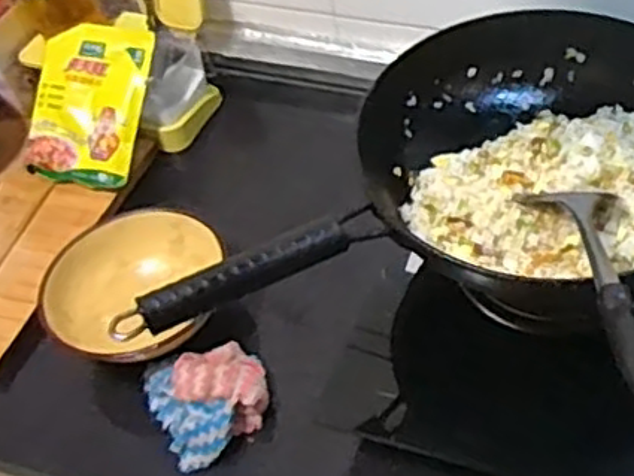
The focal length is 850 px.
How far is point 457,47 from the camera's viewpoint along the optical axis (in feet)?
2.555

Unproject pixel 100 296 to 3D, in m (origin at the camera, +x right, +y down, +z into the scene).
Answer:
(-0.207, 0.056, 0.871)

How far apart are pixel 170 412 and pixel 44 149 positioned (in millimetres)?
369

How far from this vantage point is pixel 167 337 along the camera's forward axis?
0.808 m

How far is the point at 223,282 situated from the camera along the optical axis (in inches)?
24.12

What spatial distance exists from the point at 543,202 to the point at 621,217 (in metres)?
0.068

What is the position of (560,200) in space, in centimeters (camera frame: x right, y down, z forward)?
(20.1, -3.1, 67.7)

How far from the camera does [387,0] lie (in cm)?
100.4

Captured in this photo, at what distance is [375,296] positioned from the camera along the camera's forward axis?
0.859m

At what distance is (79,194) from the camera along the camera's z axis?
998 mm

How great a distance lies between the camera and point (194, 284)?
607mm

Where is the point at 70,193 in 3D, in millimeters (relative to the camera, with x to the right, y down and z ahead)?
(-273, -52, 1005)

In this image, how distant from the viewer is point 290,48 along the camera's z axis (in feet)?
3.527

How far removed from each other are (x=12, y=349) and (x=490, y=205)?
0.500 meters

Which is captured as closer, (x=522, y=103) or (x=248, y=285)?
(x=248, y=285)

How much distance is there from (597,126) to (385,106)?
0.198m

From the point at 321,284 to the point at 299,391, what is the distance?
0.109 m

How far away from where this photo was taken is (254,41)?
1079mm

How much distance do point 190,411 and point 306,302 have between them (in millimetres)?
158
